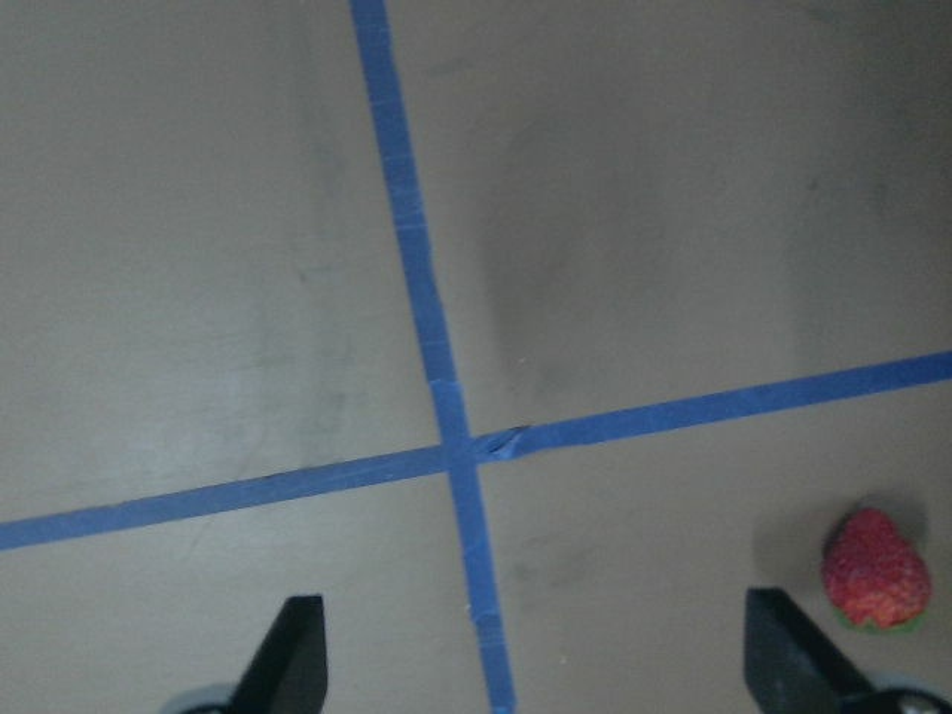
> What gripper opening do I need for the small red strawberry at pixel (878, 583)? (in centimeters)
around 3.2cm
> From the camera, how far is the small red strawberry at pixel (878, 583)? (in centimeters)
around 22.0cm
